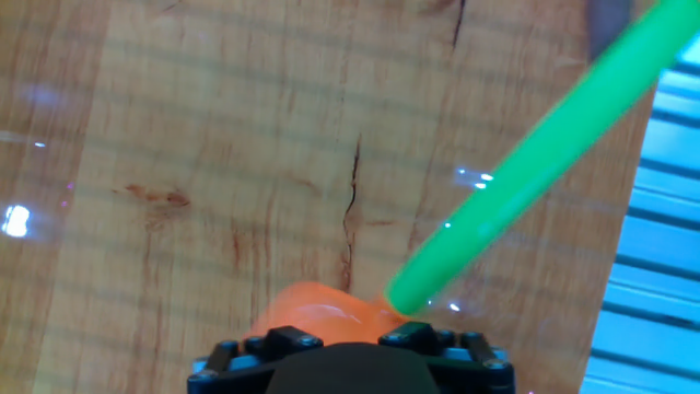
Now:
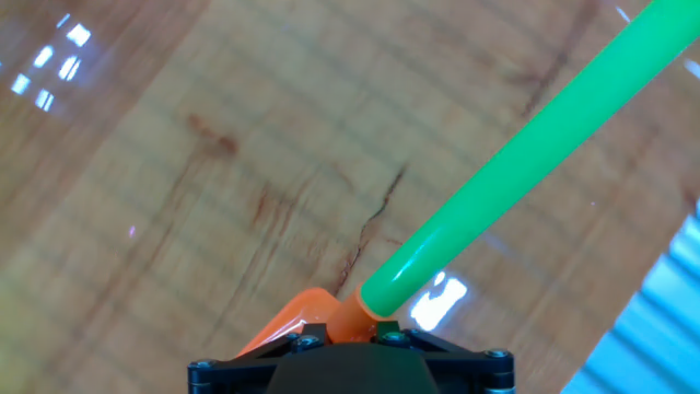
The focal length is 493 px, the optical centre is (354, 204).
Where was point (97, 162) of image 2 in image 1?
[63, 271]
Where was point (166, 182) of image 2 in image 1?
[136, 261]
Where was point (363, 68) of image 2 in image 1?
[275, 66]
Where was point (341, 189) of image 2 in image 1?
[307, 195]
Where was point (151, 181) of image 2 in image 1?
[121, 266]
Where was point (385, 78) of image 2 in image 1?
[301, 66]
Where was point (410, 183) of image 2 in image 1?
[371, 159]
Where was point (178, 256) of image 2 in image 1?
[179, 327]
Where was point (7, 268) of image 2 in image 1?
out of view
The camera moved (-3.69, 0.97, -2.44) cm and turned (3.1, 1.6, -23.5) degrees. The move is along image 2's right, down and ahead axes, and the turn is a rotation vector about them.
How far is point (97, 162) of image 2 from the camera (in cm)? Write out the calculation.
In image 1: (63, 271)
Lens distortion: small
Corrected for the turn = (63, 271) rotated by (-3.1, -1.6, 23.5) degrees = (36, 172)
Parallax in x = 36 - 97 = -61 px
Pixels from centre = 36 - 354 = -318 px
Depth = (focal length * move right - pixels from centre * move ahead) / parallax = (493 * (-3.69) - (-318) * (-2.44)) / (-61) = (-1819.17 - 775.92) / (-61) = -2595.09 / (-61) = 42.5 cm
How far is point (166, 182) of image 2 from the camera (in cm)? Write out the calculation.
In image 1: (136, 261)
Lens distortion: small
Corrected for the turn = (136, 261) rotated by (-3.1, -1.6, 23.5) degrees = (109, 192)
Parallax in x = 109 - 166 = -57 px
Pixels from centre = 109 - 354 = -245 px
Depth = (focal length * move right - pixels from centre * move ahead) / parallax = (493 * (-3.69) - (-245) * (-2.44)) / (-57) = (-1819.17 - 597.8) / (-57) = -2416.97 / (-57) = 42.4 cm
